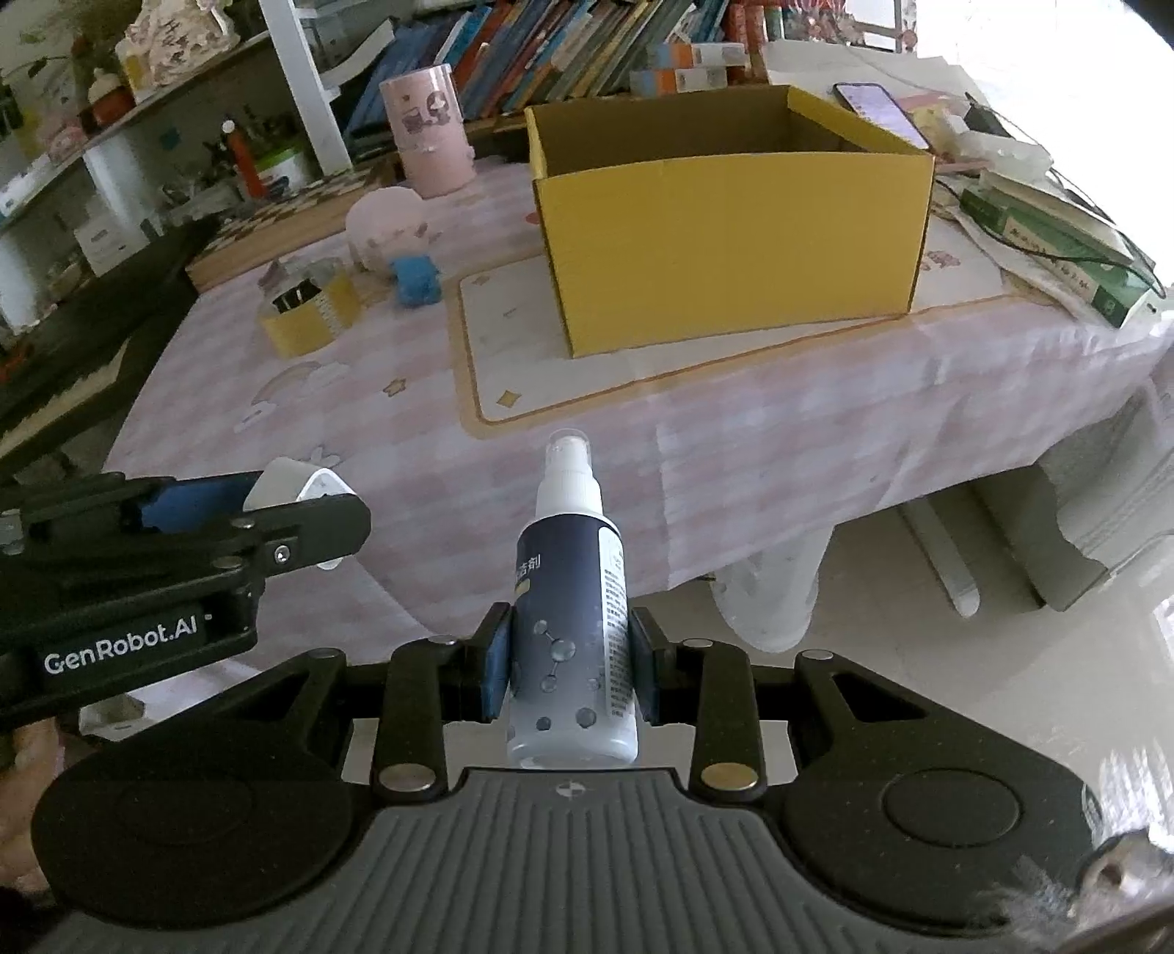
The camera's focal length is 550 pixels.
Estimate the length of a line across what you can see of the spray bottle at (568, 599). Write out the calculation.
Real span ≈ 2.8 cm
Endpoints: (515, 599), (627, 599)
Span in pixels = 627 − 515 = 112 px
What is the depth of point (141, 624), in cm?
7.2
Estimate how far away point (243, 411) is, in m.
0.368
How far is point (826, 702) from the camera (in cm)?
6.9
